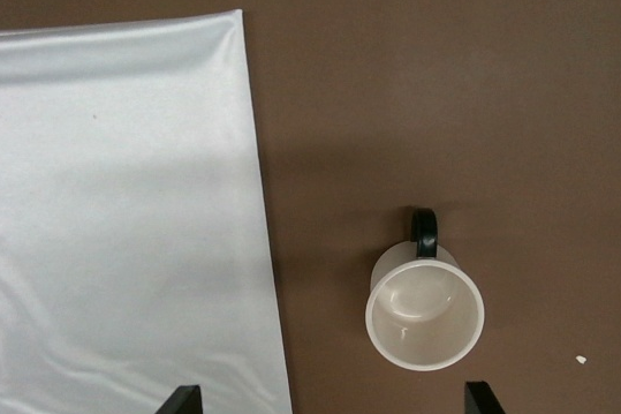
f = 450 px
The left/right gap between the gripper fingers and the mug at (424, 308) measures 7 centimeters to the right.
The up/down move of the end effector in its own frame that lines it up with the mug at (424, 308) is 5 centimeters down.
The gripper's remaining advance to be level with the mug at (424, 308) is 28 centimeters.
